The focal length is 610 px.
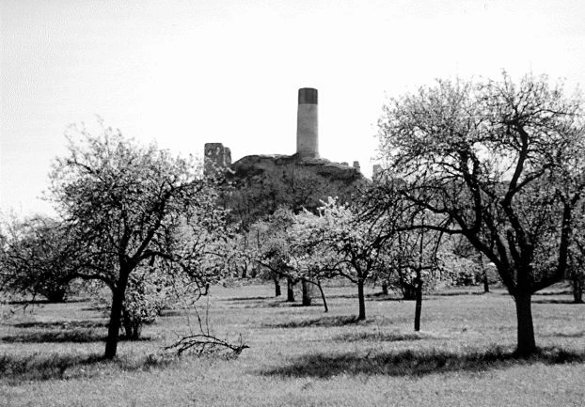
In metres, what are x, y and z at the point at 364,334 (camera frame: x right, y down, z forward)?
(3.94, 7.16, 33.25)

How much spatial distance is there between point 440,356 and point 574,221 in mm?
6671

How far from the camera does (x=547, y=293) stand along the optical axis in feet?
248

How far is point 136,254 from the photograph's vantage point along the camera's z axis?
2183 centimetres

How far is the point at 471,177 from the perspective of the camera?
70.6ft

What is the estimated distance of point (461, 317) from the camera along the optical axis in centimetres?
4481

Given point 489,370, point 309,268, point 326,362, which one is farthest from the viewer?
point 309,268

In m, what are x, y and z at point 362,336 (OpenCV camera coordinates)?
(3.73, 7.06, 32.34)

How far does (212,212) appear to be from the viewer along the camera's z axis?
22.4m

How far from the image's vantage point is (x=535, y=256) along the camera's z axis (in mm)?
22812

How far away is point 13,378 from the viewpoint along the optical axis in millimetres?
19016

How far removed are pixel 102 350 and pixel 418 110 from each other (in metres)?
16.8

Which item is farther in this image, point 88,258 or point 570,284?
point 570,284

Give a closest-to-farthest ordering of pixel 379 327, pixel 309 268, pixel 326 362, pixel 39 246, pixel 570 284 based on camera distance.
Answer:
pixel 326 362, pixel 39 246, pixel 379 327, pixel 309 268, pixel 570 284

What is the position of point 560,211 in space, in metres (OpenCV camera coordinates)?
(9.69, 0.31, 22.00)

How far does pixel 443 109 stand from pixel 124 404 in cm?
1443

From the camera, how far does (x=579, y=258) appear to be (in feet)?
73.6

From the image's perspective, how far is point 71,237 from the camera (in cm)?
2262

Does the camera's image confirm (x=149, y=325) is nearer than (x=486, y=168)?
No

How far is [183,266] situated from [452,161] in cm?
1046

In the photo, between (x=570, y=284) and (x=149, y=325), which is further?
(x=570, y=284)

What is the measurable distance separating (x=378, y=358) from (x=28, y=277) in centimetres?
1279

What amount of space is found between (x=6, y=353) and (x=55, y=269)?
6594mm
